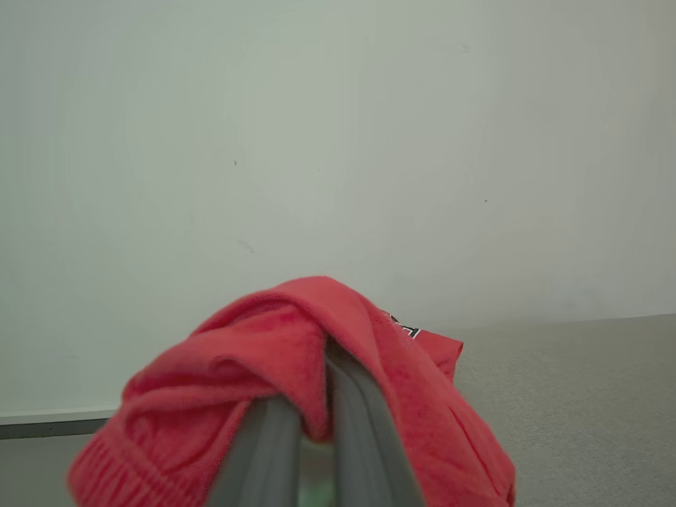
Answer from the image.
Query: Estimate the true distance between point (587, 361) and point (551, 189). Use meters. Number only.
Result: 0.479
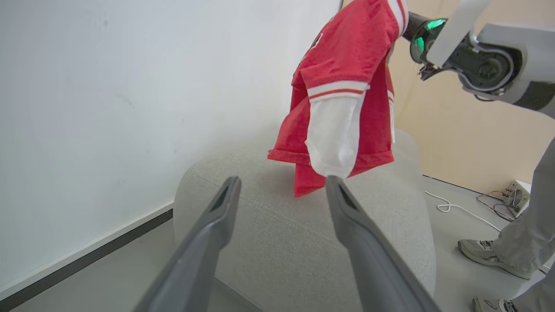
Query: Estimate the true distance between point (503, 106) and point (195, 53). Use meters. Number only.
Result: 1.695
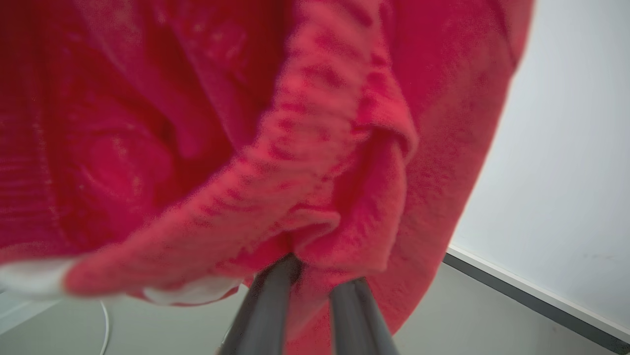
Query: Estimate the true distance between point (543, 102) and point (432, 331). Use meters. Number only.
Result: 0.508
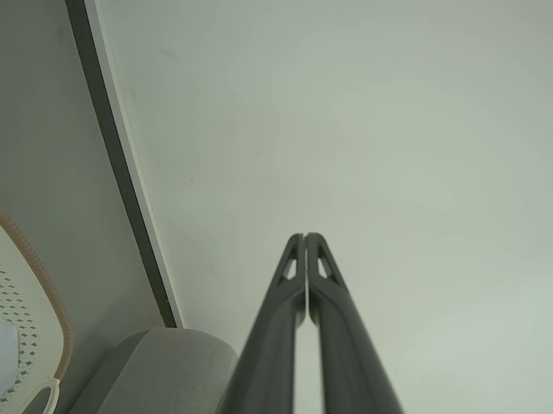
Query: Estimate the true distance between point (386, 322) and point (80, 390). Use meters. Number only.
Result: 0.839
